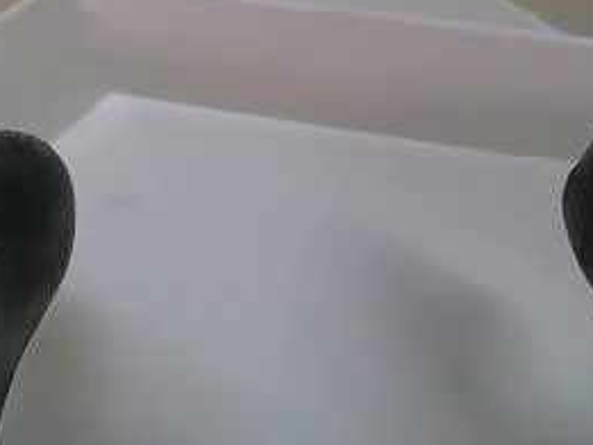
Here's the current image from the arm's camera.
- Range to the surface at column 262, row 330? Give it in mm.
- ~132mm
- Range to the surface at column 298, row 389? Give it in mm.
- ~129mm
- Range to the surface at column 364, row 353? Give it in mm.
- ~131mm
